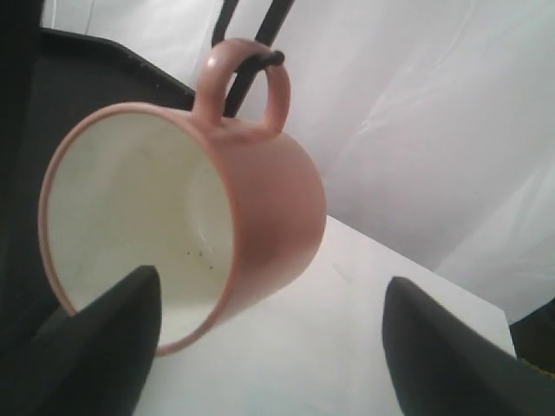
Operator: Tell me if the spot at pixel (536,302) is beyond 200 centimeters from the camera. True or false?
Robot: False
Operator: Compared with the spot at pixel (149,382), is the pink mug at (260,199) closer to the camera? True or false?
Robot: True
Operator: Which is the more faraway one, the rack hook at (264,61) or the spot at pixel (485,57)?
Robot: spot at pixel (485,57)
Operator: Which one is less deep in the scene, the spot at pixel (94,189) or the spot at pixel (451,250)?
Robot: spot at pixel (94,189)
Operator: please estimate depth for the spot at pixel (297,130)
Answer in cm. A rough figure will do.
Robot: 64
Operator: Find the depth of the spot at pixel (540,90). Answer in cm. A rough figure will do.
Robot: 52
